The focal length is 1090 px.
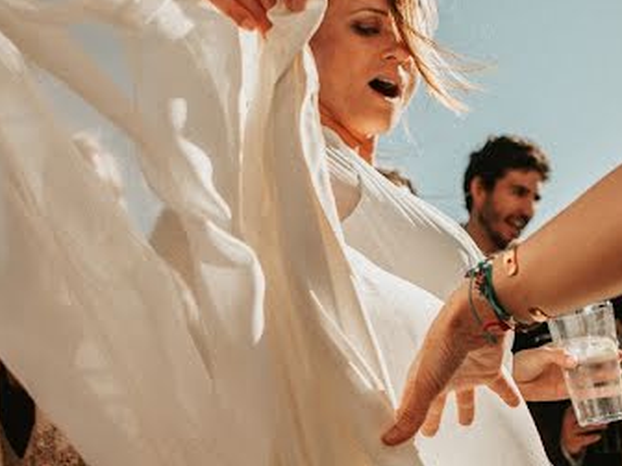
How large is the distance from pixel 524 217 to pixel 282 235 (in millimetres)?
3352

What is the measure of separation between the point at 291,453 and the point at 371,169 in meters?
0.92

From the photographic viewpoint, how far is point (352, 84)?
2821 millimetres

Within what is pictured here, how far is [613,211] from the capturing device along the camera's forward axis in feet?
4.74

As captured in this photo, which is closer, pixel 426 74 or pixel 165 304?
pixel 165 304

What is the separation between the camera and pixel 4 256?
195 centimetres

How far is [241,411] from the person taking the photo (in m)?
1.81

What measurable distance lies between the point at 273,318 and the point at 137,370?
0.26 metres

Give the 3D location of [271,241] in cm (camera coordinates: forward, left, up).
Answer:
(193, 7, -1)

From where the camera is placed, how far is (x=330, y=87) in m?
2.80

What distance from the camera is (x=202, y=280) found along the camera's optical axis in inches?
71.8

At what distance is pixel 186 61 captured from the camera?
1.97 metres

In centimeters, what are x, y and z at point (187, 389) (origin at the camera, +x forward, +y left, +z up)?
(190, 21, -27)

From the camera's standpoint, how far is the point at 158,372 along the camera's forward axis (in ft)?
6.27

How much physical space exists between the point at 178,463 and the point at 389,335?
44 centimetres

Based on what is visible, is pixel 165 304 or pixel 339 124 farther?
pixel 339 124

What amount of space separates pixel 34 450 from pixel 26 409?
0.13 m

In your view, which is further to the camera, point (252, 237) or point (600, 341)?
point (600, 341)

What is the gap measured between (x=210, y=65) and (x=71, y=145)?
295mm

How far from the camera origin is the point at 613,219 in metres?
1.44

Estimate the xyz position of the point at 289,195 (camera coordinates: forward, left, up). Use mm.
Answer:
(1844, 36, 64)
